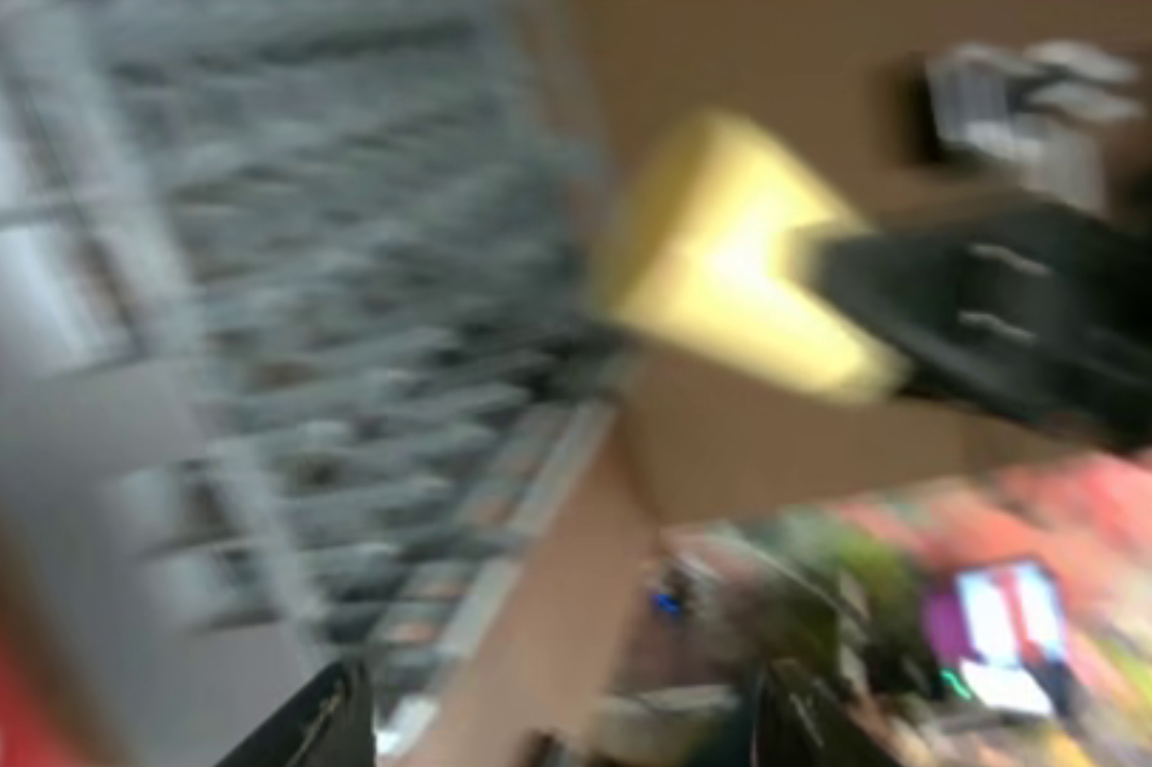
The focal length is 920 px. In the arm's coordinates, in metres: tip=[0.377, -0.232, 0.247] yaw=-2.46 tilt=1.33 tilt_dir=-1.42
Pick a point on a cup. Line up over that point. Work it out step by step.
Cup: pixel (726, 253)
Spot straight below the gripper: left of the picture
Offset right in the picture ≈ 0.113 m
Offset up in the picture ≈ 0.144 m
Picture right, in the arm's axes = (cos(yaw), sin(yaw)) = (cos(-2.46), sin(-2.46)) = (-0.777, -0.630)
Picture up, in the arm's axes = (-sin(yaw), cos(yaw)) = (0.630, -0.777)
Move = offset right × picture right + offset up × picture up = 0.113 × (-0.777, -0.630) + 0.144 × (0.630, -0.777) = (0.003, -0.183) m
New position = tip + move = (0.377, -0.232) + (0.003, -0.183) = (0.380, -0.415) m
Distance to move = √(0.003² + (-0.183)²) = 0.183 m
Lined up to begin with (within 0.02 m)? 0.183 ≥ 0.02, so no
